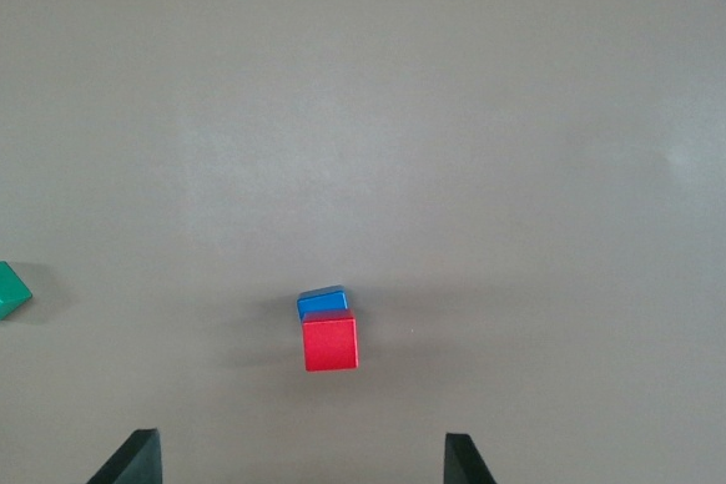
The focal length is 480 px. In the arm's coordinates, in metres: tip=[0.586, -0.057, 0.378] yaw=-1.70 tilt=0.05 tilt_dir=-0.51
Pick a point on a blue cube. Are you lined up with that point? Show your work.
Blue cube: at (322, 300)
Going straight down, the gripper lands at: (319, 303)
Gap right in the image ≈ 0.004 m
Gap up in the image ≈ 0.003 m
Image right, in the arm's axes = (cos(yaw), sin(yaw)) = (cos(-1.70), sin(-1.70)) = (-0.129, -0.992)
Image up, in the arm's axes = (-sin(yaw), cos(yaw)) = (0.992, -0.129)
Move = gap right × image right + gap up × image up = 0.004 × (-0.129, -0.992) + 0.003 × (0.992, -0.129) = (0.002, -0.004) m
New position = tip + move = (0.586, -0.057) + (0.002, -0.004) = (0.588, -0.061) m
Length of the move = √(0.002² + (-0.004)²) = 0.004 m
Lined up (within 0.02 m)? 0.004 < 0.02, so yes
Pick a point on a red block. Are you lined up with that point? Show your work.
Red block: at (332, 342)
Going straight down, the gripper lands at: (319, 303)
Gap right in the image ≈ 0.013 m
Gap up in the image ≈ -0.030 m
Image right, in the arm's axes = (cos(yaw), sin(yaw)) = (cos(-1.70), sin(-1.70)) = (-0.129, -0.992)
Image up, in the arm's axes = (-sin(yaw), cos(yaw)) = (0.992, -0.129)
Move = gap right × image right + gap up × image up = 0.013 × (-0.129, -0.992) + (-0.030) × (0.992, -0.129) = (-0.031, -0.009) m
New position = tip + move = (0.586, -0.057) + (-0.031, -0.009) = (0.555, -0.066) m
Length of the move = √((-0.031)² + (-0.009)²) = 0.032 m
Lined up (within 0.02 m)? 0.032 ≥ 0.02, so no
